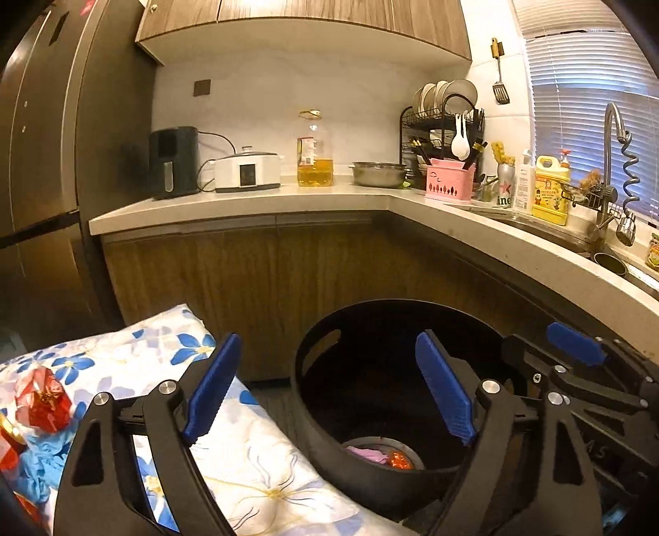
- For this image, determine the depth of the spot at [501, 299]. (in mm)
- It's about 371 mm away.
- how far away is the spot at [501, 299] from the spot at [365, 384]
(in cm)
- My estimate is 27.8 cm.
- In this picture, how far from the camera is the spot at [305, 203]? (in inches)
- Looks like 27.4 in.
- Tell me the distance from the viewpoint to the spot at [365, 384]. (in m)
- The depth is 0.338 m.
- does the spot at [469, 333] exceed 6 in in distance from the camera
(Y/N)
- Y
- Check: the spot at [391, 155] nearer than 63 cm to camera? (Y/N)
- N
